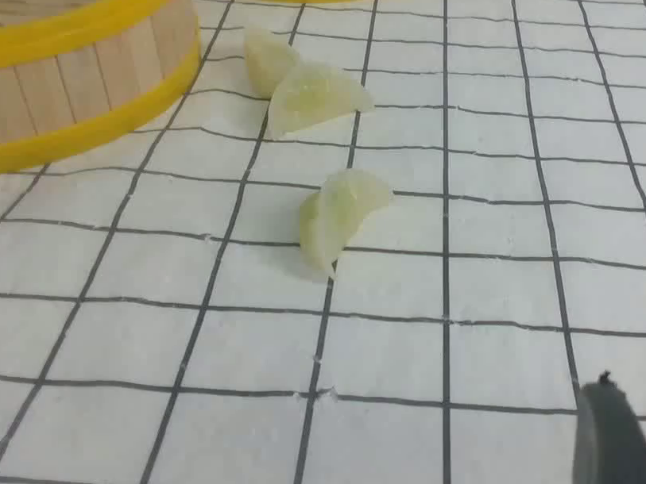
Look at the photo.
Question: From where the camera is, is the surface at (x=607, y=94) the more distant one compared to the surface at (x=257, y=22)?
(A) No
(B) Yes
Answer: A

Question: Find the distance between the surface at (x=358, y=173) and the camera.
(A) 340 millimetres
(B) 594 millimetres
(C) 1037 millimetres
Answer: A

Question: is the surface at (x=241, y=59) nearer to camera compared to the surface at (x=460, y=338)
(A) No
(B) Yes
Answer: A

